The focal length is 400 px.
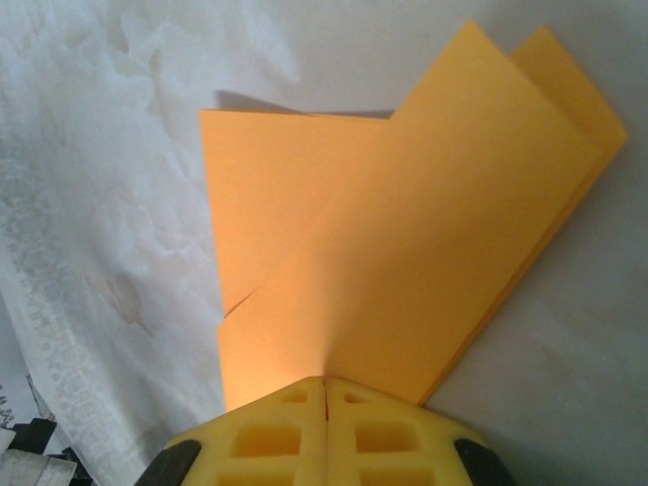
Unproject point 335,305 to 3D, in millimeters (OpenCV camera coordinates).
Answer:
(2, 12, 79)

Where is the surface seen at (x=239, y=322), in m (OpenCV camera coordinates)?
(-0.023, 0.020, 0.106)

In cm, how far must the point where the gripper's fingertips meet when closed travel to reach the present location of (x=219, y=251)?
4.6

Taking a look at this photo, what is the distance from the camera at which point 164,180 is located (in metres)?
0.121

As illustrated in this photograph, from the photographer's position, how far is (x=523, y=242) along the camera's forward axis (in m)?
0.053

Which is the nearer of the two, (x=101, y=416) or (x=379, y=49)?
(x=379, y=49)

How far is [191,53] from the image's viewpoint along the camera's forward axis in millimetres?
93

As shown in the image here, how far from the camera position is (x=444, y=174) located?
5.7 cm

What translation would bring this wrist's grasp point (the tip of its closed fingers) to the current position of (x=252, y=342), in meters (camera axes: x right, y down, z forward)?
(-0.019, -0.010, 0.011)

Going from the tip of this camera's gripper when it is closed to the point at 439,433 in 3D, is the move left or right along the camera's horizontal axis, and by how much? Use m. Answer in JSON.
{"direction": "right", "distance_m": 0.019}

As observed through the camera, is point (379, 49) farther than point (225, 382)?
No

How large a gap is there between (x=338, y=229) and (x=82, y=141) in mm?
139

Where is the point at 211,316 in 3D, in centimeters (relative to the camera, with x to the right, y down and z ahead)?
(-3.5, 2.2, 12.5)

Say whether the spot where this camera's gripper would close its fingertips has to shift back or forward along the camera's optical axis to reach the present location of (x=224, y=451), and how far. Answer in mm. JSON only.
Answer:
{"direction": "back", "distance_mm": 32}

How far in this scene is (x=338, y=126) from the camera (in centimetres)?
6.8

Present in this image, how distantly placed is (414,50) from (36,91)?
0.653ft

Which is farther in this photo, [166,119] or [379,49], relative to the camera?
[166,119]

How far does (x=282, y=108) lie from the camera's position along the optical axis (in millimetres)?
78

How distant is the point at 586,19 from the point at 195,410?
0.166 metres

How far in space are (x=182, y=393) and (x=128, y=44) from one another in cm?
12.8

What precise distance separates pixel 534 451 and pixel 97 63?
157 mm

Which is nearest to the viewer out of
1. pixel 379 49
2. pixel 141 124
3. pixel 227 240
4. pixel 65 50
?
pixel 379 49

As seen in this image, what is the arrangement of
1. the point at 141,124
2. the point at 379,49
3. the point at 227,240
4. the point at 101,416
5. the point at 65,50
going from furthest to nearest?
the point at 101,416 → the point at 65,50 → the point at 141,124 → the point at 227,240 → the point at 379,49

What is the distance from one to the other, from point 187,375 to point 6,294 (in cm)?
50.7

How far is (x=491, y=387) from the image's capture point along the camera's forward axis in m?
0.063

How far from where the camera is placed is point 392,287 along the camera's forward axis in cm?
6.9

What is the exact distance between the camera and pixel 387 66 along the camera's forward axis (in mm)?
60
